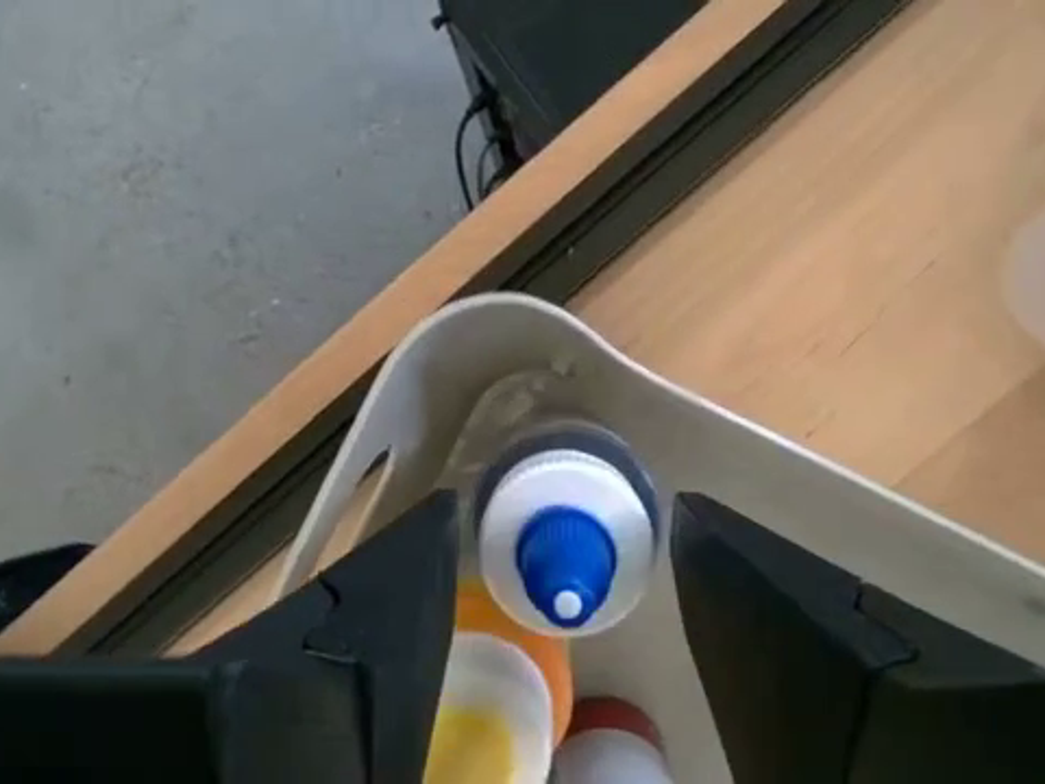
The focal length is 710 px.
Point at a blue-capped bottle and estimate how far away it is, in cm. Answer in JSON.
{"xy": [567, 497], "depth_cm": 10.0}
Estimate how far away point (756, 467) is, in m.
0.195
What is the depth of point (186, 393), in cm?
109.3
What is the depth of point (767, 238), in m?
0.197
